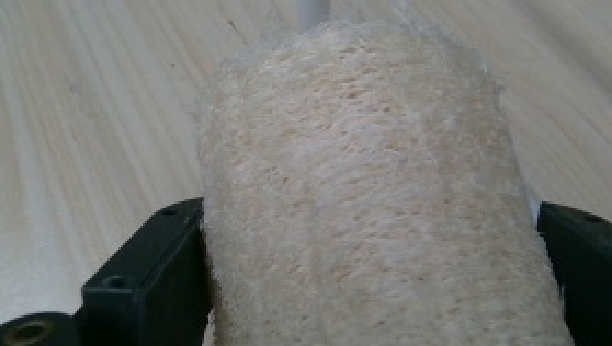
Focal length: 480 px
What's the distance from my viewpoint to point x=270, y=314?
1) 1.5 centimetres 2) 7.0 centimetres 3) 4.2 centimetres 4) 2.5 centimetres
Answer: 2
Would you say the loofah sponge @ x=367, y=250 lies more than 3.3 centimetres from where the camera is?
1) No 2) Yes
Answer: 2
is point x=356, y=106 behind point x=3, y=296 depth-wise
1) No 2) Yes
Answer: 1
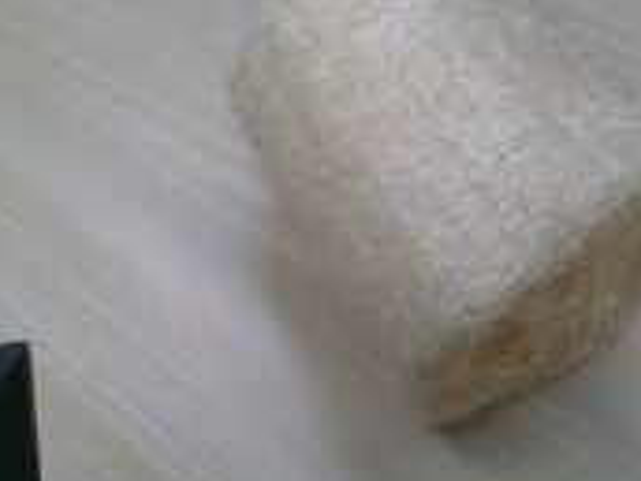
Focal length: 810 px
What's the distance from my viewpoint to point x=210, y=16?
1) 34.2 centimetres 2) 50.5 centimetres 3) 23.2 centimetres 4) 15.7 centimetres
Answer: 3
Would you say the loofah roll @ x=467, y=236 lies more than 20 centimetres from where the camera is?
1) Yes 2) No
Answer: 2
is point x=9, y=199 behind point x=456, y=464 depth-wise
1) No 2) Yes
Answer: 2
